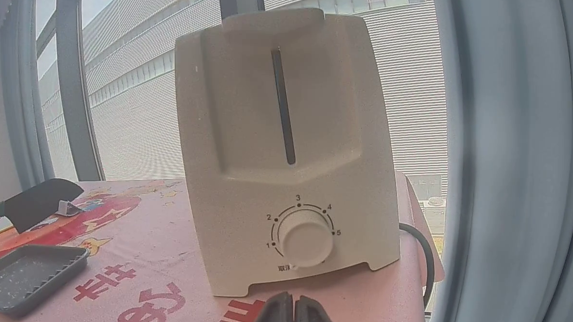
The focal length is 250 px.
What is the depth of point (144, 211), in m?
0.354
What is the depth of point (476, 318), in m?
0.494
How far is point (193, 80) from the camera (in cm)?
12.5
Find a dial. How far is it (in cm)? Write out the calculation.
Position in the image: (304, 233)
Edges: (305, 207), (305, 267)
Apparent size = 267 - 207 = 60 px
Physical size ≈ 3.3 cm
Distance = focal length · physical size / apparent size = 250 · 3.3 / 60 = 13.8 cm
